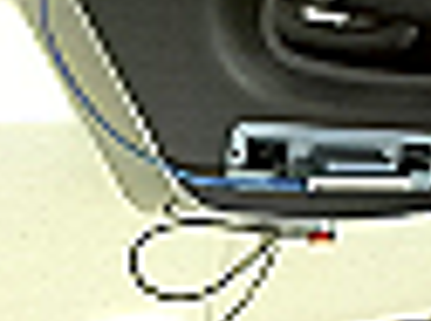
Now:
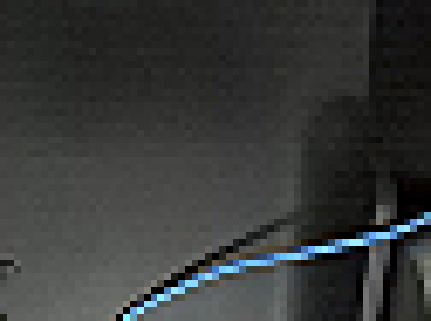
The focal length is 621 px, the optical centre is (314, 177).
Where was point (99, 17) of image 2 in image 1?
out of view
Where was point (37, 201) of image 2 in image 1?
out of view
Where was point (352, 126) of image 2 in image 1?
out of view
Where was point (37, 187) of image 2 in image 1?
out of view
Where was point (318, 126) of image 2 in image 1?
out of view
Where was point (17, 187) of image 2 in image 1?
out of view
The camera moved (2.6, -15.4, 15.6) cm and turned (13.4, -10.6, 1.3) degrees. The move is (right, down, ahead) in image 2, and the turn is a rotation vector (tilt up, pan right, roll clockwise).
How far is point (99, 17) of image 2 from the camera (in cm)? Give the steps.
Same point in image 1: out of view, so can't triangulate
Depth by eye ≈ 32.8 cm
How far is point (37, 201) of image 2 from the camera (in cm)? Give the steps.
Same point in image 1: out of view, so can't triangulate
Depth by eye ≈ 32.1 cm
